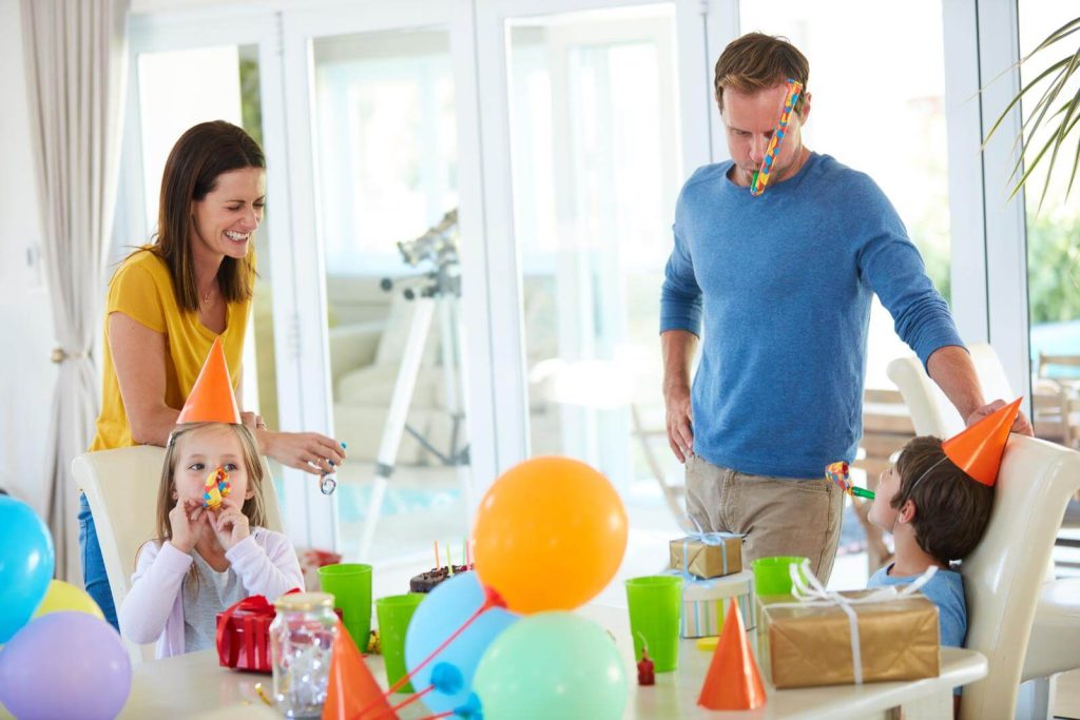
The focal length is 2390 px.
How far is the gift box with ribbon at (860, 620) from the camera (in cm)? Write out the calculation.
Edges: (759, 626), (939, 626)
Physical size: about 22.7 cm
Size in the image = 939 - 759 = 180 px
Distance = focal length * physical size / size in the image = 2390 * 22.7 / 180 = 301.4 cm
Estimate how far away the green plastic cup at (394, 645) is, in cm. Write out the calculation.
Edges: (412, 592), (390, 686)
Physical size: about 12.6 cm
Size in the image = sqrt((412 - 390)^2 + (686 - 592)^2) = 97 px
Distance = focal length * physical size / size in the image = 2390 * 12.6 / 97 = 310.5 cm
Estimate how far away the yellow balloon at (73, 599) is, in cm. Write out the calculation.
Edges: (33, 614), (104, 617)
Physical size: about 9.2 cm
Size in the image = sqrt((104 - 33)^2 + (617 - 614)^2) = 71 px
Distance = focal length * physical size / size in the image = 2390 * 9.2 / 71 = 309.7 cm
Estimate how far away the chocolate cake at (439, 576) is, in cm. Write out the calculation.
Edges: (410, 592), (459, 565)
Physical size: about 7.8 cm
Size in the image = sqrt((459 - 410)^2 + (592 - 565)^2) = 56 px
Distance = focal length * physical size / size in the image = 2390 * 7.8 / 56 = 332.9 cm
